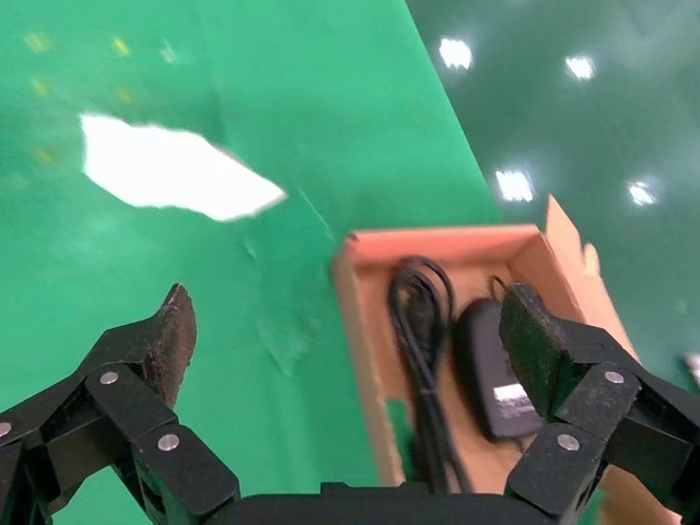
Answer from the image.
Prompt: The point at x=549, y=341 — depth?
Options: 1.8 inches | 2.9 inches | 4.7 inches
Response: 4.7 inches

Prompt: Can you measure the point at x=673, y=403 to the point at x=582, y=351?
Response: 0.8 inches

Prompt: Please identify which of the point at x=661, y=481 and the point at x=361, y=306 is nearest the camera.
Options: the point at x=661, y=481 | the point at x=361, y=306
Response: the point at x=661, y=481

